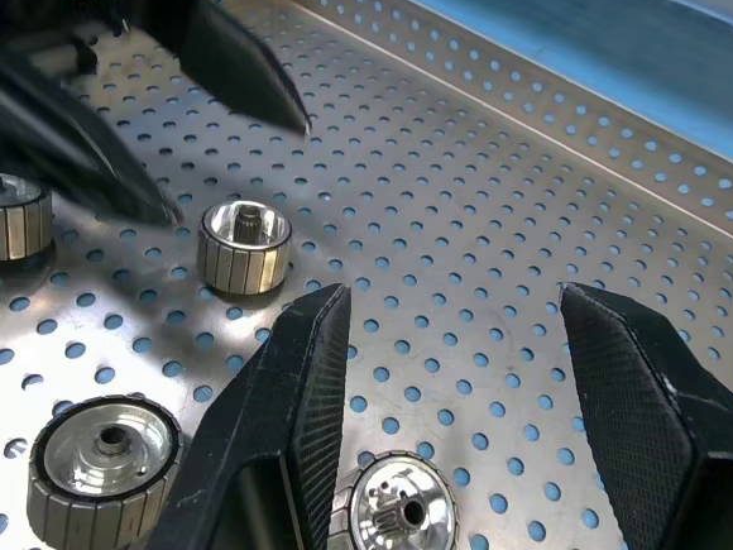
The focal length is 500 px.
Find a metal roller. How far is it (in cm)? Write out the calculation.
Pixel: (243, 259)
Endpoints: (239, 294), (247, 201)
Span in the image = √((247 - 239)² + (294 - 201)²) = 93 px
Actual span ≈ 3.8 cm
Depth = focal length × actual span / span in the image = 500 × 3.8 / 93 = 20.4 cm
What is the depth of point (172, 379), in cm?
18.0
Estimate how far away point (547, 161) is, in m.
0.31
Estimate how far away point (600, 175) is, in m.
0.31
